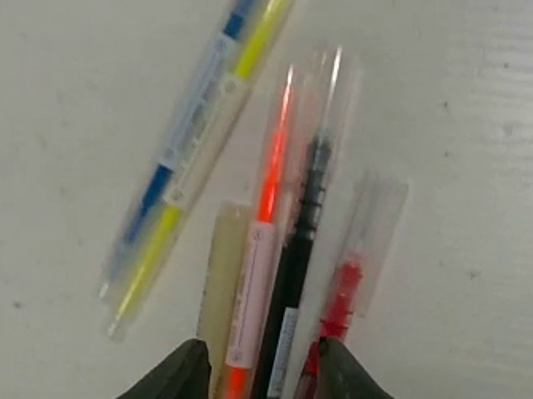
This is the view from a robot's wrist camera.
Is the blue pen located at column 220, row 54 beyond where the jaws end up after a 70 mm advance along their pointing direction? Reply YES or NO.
YES
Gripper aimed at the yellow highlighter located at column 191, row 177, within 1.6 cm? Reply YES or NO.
NO
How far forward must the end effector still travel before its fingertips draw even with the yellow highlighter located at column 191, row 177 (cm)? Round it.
The forward offset of the yellow highlighter located at column 191, row 177 from the gripper's fingertips along the gripper's axis is 8 cm.
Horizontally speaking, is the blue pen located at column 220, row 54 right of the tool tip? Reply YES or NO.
NO
